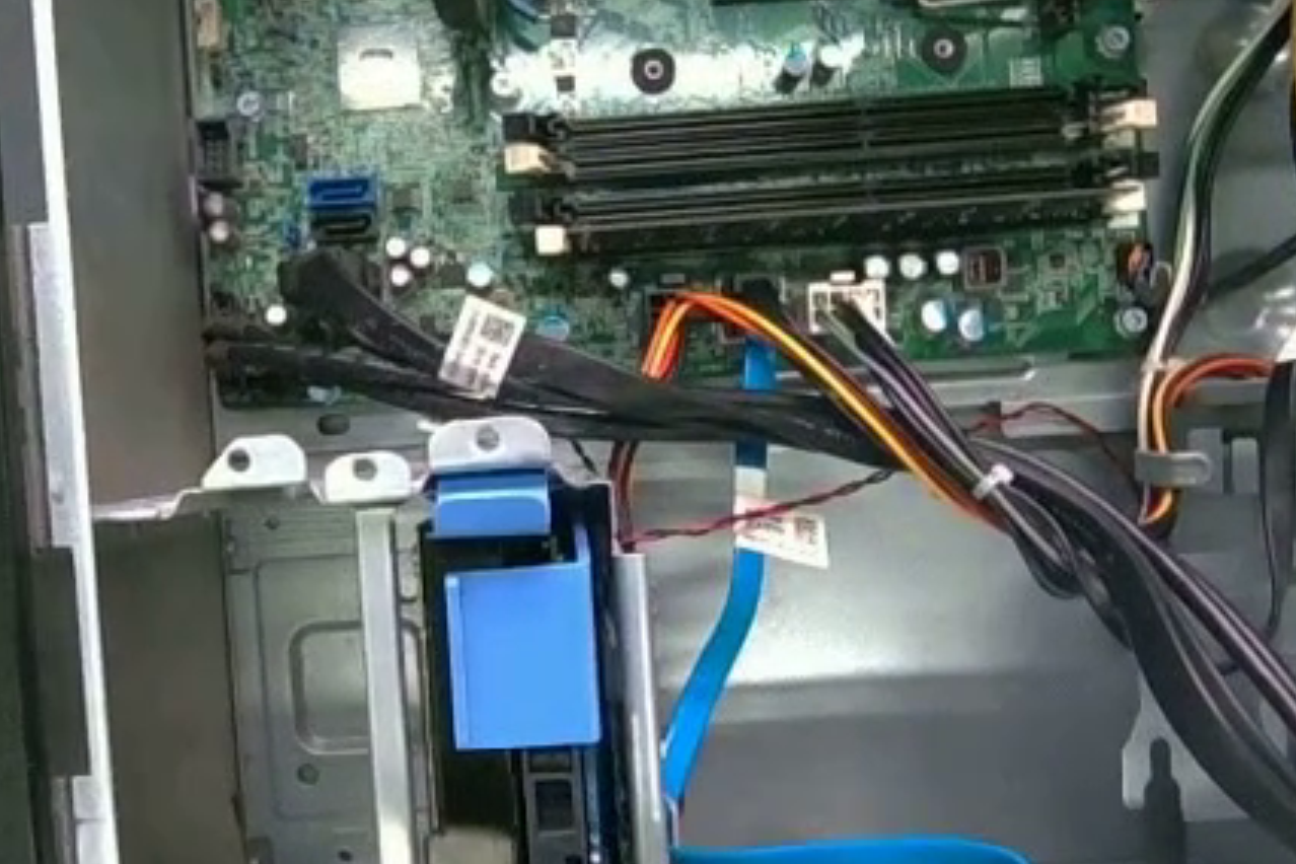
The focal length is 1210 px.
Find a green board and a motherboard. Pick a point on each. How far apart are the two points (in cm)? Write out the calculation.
Green board: pixel (342, 74), depth ≈ 31.4 cm
Motherboard: pixel (564, 31), depth ≈ 31.3 cm
Difference across the image ≈ 5.9 cm
Depth difference = 31.4 - 31.3 = 0.1 cm
Straight-line distance = sqrt(difference across the image^2 + depth difference^2) = sqrt(5.9^2 + 0.1^2) = 5.9 cm
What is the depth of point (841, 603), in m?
0.332
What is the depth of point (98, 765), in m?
0.167
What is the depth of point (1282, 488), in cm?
24.5
